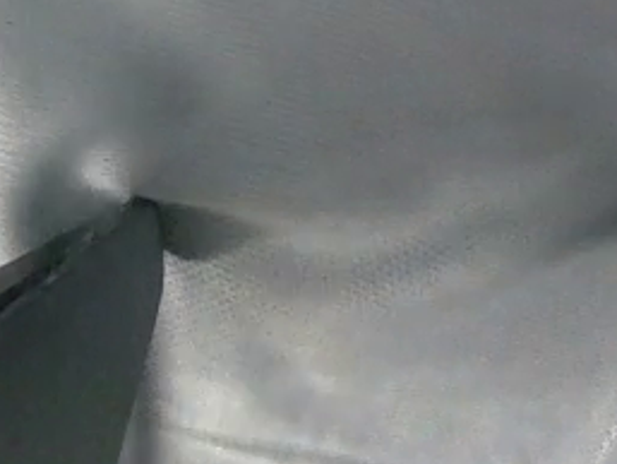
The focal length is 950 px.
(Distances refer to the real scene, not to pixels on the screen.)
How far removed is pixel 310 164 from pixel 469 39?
0.106 feet

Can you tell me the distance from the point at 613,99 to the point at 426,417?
0.075 m

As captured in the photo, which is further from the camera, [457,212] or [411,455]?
[411,455]

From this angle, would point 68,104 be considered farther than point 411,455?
No

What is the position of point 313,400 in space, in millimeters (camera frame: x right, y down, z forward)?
(1, 30, 180)

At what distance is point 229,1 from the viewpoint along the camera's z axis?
0.130m

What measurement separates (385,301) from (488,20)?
0.055m

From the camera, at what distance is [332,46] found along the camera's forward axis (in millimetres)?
133

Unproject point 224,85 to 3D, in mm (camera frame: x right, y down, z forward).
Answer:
(-12, -21, 139)

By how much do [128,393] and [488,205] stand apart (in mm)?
60

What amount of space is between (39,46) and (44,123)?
0.52 inches

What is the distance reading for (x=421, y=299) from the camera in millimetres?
162

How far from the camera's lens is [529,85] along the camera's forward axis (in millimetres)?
133

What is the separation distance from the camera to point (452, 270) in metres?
0.157

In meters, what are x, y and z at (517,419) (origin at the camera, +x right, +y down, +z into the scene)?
(0.039, 0.035, 0.179)

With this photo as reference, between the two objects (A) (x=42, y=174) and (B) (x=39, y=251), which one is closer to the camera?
(B) (x=39, y=251)

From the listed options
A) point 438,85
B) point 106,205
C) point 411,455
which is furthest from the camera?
point 411,455

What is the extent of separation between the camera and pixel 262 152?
0.146 m

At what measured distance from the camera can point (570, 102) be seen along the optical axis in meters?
0.134

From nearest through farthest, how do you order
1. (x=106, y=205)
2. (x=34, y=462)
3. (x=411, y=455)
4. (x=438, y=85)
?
(x=34, y=462), (x=438, y=85), (x=106, y=205), (x=411, y=455)

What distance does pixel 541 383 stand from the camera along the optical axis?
0.172 meters

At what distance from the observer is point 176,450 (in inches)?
7.60
